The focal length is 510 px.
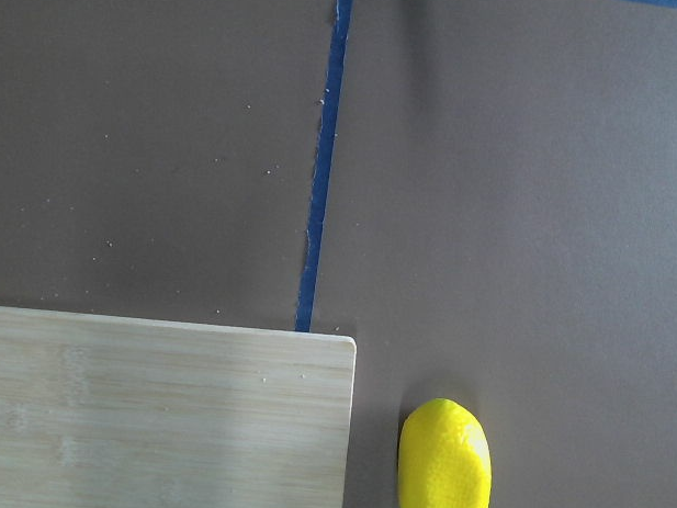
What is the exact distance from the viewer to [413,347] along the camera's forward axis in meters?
0.335

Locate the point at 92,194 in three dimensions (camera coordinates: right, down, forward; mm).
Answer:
(-158, -38, 328)

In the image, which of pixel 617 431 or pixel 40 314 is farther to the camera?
pixel 617 431

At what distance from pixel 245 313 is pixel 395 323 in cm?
9.9

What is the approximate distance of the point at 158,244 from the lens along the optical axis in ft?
1.081

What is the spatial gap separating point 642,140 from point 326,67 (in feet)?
0.698

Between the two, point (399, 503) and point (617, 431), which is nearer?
point (399, 503)

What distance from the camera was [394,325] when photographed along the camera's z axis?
33.4cm

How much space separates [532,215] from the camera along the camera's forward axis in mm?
333

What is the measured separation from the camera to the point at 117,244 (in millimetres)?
329

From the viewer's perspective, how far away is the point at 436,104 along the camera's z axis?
0.328 meters

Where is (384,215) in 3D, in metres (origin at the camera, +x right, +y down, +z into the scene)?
(0.030, -0.025, 0.331)

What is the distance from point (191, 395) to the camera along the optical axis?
1.065 ft

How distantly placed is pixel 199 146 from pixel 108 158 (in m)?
0.059

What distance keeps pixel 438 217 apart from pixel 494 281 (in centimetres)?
5.6

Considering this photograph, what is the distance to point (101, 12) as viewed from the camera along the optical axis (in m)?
0.323

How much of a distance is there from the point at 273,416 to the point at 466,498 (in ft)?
0.415

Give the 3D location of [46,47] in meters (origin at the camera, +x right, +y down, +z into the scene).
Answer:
(-0.186, -0.132, 0.323)

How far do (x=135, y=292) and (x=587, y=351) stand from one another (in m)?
0.301

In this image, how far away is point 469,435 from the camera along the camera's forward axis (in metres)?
0.300
